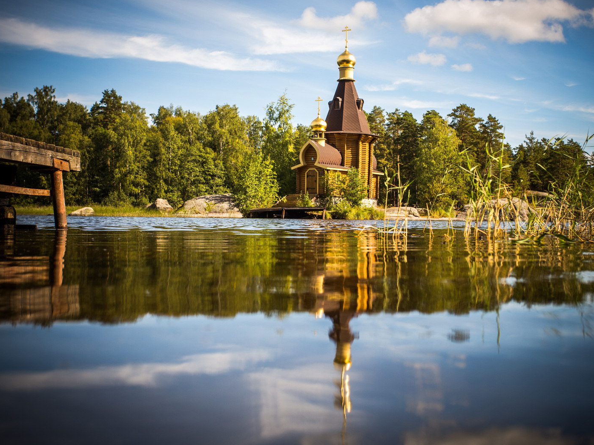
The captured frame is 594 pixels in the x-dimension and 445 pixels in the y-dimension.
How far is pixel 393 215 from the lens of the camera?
108ft

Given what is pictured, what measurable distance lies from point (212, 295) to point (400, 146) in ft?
196

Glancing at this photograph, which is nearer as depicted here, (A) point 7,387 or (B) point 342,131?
(A) point 7,387

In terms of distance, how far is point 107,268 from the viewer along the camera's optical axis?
343cm

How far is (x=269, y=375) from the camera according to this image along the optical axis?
115 cm

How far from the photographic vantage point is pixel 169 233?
9738 mm

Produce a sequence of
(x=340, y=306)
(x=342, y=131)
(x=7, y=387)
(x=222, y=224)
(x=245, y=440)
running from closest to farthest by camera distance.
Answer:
(x=245, y=440) → (x=7, y=387) → (x=340, y=306) → (x=222, y=224) → (x=342, y=131)

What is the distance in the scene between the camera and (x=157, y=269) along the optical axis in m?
3.42

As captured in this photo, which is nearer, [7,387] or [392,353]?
[7,387]

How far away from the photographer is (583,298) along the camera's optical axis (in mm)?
2236

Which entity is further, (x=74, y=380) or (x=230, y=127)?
(x=230, y=127)

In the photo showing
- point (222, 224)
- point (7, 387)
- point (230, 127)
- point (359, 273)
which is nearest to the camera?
point (7, 387)

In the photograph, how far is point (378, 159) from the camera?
2304 inches

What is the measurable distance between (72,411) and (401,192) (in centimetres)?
677

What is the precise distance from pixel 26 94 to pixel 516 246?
73.1 m

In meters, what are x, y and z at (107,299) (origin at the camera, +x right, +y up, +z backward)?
(-0.95, -0.38, -2.17)

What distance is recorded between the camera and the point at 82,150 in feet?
166

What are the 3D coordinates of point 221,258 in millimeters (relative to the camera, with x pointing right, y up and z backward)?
(-766, -365, -4353)

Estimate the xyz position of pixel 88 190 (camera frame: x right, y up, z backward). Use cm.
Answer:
(-2420, 373, -5042)

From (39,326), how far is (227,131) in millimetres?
55093

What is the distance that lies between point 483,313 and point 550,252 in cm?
397

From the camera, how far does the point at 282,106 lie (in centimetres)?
4988

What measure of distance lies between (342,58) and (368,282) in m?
40.2
